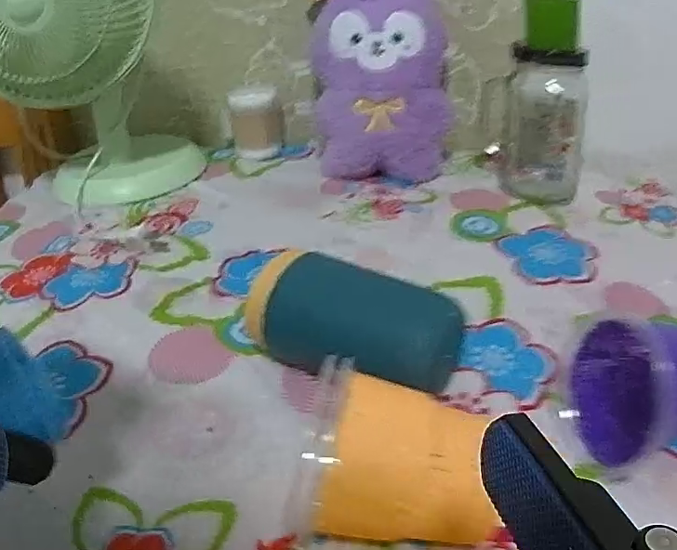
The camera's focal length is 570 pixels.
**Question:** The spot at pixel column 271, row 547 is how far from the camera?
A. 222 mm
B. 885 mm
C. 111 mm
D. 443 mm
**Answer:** A.

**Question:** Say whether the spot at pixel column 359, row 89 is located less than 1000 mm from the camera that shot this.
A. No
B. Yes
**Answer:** B.

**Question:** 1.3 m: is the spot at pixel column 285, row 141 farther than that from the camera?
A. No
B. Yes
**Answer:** A.

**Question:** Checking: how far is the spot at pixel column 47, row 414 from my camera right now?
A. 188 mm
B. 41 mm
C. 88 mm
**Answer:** A.

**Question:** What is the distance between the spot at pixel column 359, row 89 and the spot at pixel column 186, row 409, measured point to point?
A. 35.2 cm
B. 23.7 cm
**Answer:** A.

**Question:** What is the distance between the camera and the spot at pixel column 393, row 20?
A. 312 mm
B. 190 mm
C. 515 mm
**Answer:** C.

